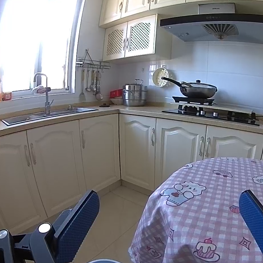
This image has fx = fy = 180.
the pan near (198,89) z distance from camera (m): 1.32
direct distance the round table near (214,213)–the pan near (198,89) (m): 1.18
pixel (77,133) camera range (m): 1.28
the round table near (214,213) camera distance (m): 0.32
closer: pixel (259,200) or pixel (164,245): pixel (259,200)
